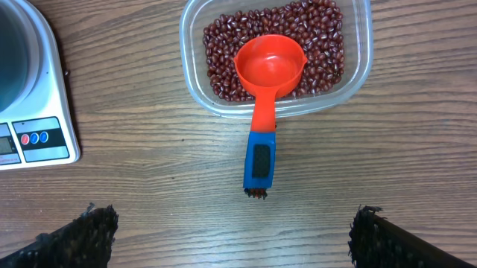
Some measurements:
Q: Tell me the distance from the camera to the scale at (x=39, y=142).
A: 31.0 centimeters
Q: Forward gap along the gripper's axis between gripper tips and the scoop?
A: 18.4 centimeters
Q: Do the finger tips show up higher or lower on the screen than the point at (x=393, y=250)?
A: Higher
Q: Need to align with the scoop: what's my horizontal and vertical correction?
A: Right 3.4 centimeters, up 3.6 centimeters
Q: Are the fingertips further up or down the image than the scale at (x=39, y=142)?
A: Down
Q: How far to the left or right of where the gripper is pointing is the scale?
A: Left 25.7 centimeters
